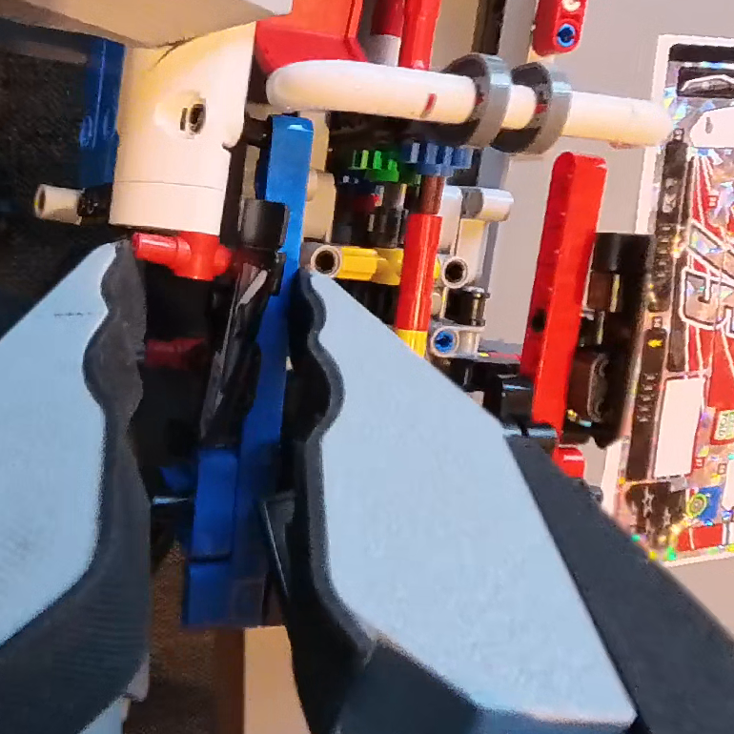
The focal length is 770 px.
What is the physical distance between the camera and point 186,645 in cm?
96.9

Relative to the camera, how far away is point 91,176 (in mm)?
154

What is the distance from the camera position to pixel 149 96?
13.0 cm

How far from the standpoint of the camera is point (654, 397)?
0.256 meters

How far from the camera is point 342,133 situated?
0.156 meters

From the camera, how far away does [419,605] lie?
7.6 centimetres
